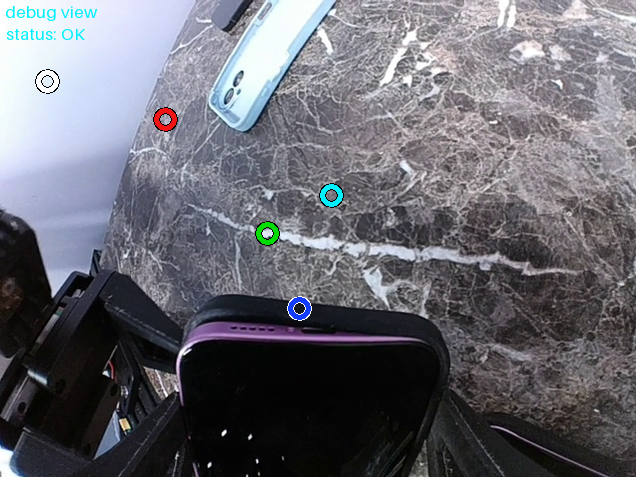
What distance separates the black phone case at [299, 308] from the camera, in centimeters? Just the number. 8.4
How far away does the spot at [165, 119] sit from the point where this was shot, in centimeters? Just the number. 37.6
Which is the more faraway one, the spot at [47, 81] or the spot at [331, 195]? spot at [47, 81]
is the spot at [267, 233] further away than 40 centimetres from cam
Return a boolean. false
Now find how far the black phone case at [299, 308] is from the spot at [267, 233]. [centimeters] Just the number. 12.9
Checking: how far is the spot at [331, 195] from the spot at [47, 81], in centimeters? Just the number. 48.7
